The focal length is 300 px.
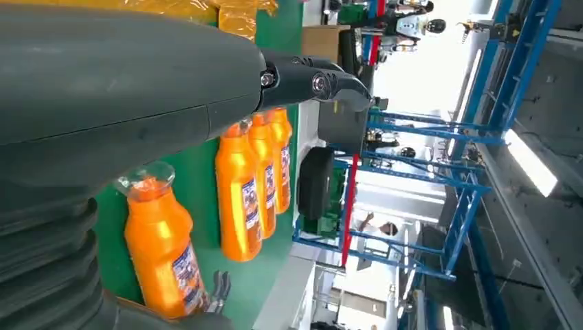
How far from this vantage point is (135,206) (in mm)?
326
